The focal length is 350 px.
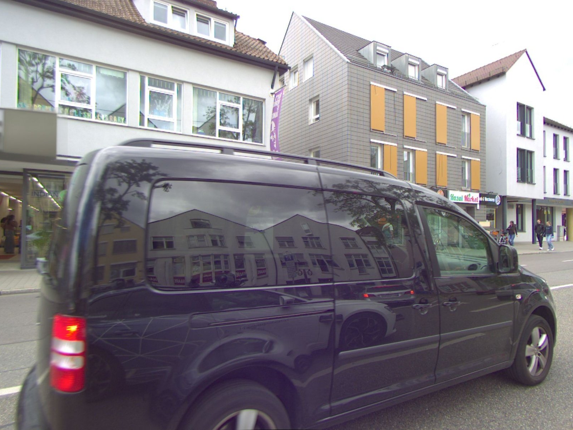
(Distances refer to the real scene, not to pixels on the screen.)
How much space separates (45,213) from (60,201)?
7 cm

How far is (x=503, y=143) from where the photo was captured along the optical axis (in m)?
24.5

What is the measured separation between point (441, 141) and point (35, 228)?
22328 mm

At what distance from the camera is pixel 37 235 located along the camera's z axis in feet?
4.63

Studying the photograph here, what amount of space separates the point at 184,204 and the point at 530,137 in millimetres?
31521

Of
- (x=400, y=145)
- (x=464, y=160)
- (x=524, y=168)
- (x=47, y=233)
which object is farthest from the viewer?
(x=524, y=168)

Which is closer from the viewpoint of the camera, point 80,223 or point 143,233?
point 80,223

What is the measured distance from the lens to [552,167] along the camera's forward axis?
34039mm

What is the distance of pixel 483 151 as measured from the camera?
25661 mm

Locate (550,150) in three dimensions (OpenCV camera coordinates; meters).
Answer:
(25.24, -5.90, 33.80)

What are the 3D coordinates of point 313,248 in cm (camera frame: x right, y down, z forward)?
(19, 23, 248)

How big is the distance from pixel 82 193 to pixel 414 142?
66.3ft

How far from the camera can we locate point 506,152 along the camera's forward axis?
24665 millimetres

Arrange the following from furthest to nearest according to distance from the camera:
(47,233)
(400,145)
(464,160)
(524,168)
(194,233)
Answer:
1. (524,168)
2. (464,160)
3. (400,145)
4. (194,233)
5. (47,233)

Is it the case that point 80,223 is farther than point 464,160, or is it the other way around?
point 464,160

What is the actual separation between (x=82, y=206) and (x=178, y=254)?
4.76 ft

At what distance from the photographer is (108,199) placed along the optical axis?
60.6 inches

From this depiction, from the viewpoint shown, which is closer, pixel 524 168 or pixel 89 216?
pixel 89 216

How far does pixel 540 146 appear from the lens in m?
32.8

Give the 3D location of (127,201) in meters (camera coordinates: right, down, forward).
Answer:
(-0.73, -0.06, 1.61)

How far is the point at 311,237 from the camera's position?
2.53m

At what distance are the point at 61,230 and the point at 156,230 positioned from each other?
368 millimetres

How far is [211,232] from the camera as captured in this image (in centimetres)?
182
